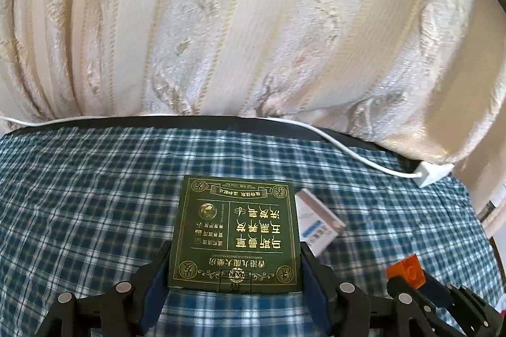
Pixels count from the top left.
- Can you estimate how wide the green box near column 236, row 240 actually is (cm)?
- Roughly 6.4 centimeters.
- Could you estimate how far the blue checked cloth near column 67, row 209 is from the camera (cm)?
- Close to 19.8 centimeters.
